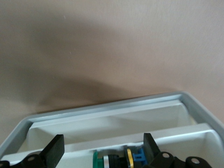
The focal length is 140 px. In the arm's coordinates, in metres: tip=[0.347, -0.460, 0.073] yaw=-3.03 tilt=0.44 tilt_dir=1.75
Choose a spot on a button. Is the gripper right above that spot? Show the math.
Button: at (109, 161)
Spot straight below the gripper: (104, 136)
Gap right in the image ≈ 0.006 m
Gap up in the image ≈ -0.003 m
Image right, in the arm's axes = (cos(yaw), sin(yaw)) = (cos(-3.03), sin(-3.03)) = (-0.994, -0.111)
Image up, in the arm's axes = (-sin(yaw), cos(yaw)) = (0.111, -0.994)
Move = gap right × image right + gap up × image up = 0.006 × (-0.994, -0.111) + (-0.003) × (0.111, -0.994) = (-0.006, 0.002) m
New position = tip + move = (0.347, -0.460) + (-0.006, 0.002) = (0.341, -0.458) m
Length of the move = √((-0.006)² + 0.002²) = 0.006 m
Lined up (within 0.02 m)? 0.006 < 0.02, so yes
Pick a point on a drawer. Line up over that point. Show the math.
Drawer: at (115, 122)
Spot straight below the gripper: (104, 136)
Gap right in the image ≈ 0.016 m
Gap up in the image ≈ -0.027 m (measured in the arm's xy plane; from this camera angle, the point appears above the landing spot)
Image right, in the arm's axes = (cos(yaw), sin(yaw)) = (cos(-3.03), sin(-3.03)) = (-0.994, -0.111)
Image up, in the arm's axes = (-sin(yaw), cos(yaw)) = (0.111, -0.994)
Move = gap right × image right + gap up × image up = 0.016 × (-0.994, -0.111) + (-0.027) × (0.111, -0.994) = (-0.019, 0.025) m
New position = tip + move = (0.347, -0.460) + (-0.019, 0.025) = (0.328, -0.435) m
Length of the move = √((-0.019)² + 0.025²) = 0.031 m
Lined up before moving (within 0.02 m)? 0.031 ≥ 0.02, so no
